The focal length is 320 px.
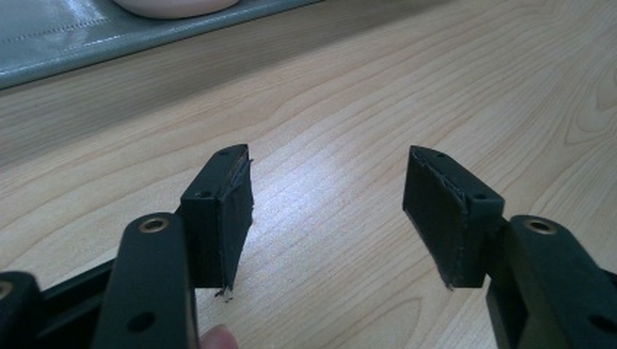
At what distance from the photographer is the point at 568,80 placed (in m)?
0.276

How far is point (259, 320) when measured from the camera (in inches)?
5.07

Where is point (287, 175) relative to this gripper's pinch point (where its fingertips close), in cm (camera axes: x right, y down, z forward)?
(-1.6, 0.5, 5.7)

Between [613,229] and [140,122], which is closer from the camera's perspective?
[140,122]

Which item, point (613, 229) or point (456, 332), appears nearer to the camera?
point (456, 332)

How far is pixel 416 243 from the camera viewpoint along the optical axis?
16.2 cm

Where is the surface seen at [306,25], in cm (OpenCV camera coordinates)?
(-0.2, -10.9, 23.0)

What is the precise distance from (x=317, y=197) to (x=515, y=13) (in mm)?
310

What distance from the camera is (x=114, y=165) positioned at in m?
0.147

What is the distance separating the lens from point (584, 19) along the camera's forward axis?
1.138 feet

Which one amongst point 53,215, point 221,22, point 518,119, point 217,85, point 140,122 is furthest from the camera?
point 518,119

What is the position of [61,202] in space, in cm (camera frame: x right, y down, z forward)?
(-10.5, 1.2, 13.3)

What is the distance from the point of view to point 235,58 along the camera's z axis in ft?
0.646

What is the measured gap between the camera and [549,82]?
26.8 centimetres

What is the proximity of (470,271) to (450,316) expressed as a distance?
8.5 cm

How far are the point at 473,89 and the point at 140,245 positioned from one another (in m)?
0.248

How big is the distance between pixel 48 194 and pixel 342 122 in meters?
0.149

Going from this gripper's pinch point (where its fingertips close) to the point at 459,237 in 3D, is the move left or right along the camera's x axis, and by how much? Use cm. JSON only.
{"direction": "right", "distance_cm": 3.2}

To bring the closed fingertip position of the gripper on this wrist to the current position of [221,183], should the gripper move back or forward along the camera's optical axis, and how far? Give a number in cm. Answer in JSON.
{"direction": "back", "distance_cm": 2.4}

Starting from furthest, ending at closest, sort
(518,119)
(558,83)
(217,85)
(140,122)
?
(558,83), (518,119), (217,85), (140,122)

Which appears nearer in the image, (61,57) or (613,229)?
(61,57)

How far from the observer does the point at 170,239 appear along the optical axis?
0.229 ft

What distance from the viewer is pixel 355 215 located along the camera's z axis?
0.162 m

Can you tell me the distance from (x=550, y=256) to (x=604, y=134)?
0.270 metres

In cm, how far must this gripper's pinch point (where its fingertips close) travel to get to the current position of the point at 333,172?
6.6

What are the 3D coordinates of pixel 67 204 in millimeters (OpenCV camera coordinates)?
(-103, 13, 134)

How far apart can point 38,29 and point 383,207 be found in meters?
0.209
